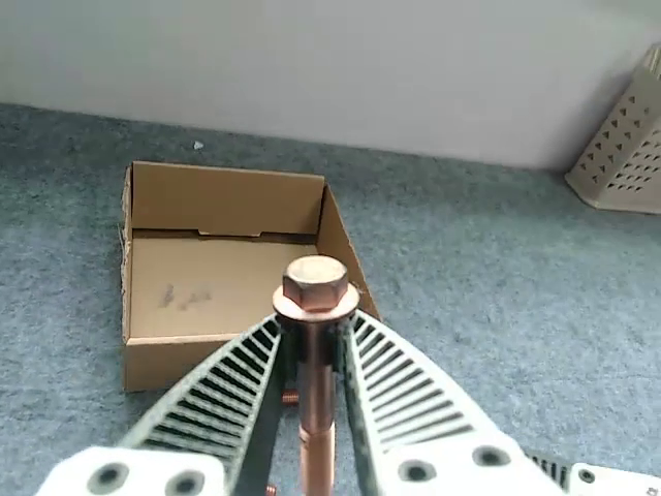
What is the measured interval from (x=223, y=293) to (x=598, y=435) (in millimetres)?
298

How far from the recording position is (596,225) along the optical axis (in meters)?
0.578

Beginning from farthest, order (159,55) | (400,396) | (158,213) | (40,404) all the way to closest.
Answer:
(159,55) → (158,213) → (40,404) → (400,396)

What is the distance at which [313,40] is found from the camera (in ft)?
1.464

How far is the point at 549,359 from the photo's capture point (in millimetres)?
391

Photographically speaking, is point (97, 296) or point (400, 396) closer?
point (400, 396)

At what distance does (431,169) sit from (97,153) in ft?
1.170

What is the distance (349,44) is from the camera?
457 millimetres

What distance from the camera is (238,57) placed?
0.441 meters

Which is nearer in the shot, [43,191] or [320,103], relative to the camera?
[43,191]

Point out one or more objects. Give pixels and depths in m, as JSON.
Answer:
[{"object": "cream-coloured basket", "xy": [626, 155], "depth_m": 0.562}]

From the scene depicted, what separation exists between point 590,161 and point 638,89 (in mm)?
100

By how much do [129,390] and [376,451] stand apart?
0.757 ft

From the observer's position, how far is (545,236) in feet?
1.730

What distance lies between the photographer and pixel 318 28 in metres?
0.438

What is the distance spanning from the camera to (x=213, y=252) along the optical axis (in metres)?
0.363

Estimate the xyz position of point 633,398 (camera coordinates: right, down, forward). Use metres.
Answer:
(0.252, 0.125, 0.388)

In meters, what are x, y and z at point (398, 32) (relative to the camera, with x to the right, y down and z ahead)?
(0.066, -0.211, 0.459)
